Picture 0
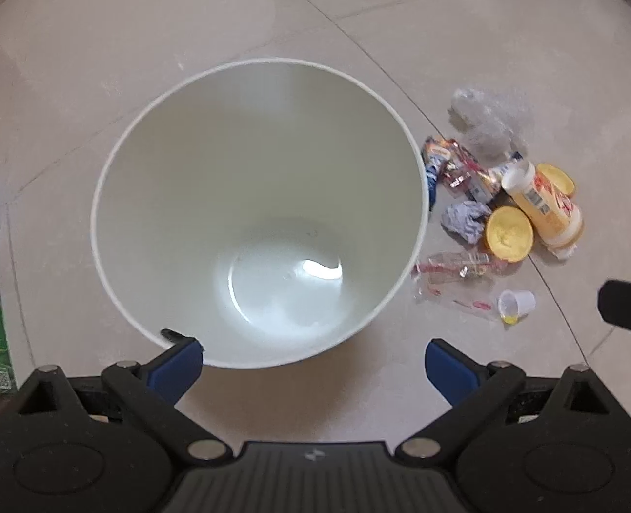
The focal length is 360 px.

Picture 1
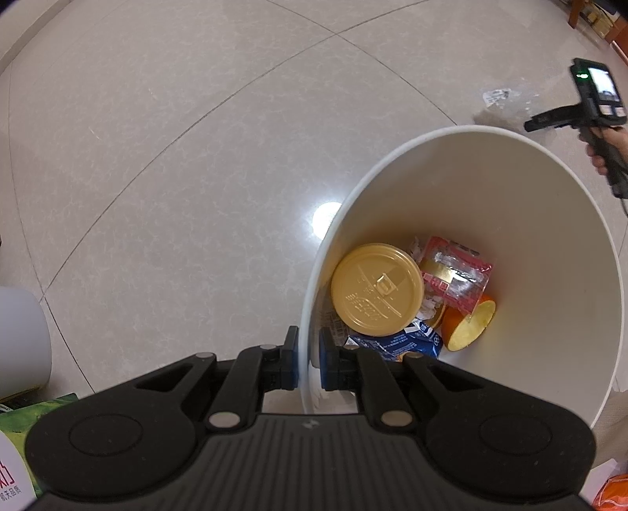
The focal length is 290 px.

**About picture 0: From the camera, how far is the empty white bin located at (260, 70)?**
274 millimeters.

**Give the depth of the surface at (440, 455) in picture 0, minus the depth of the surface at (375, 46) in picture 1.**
-386 millimeters.

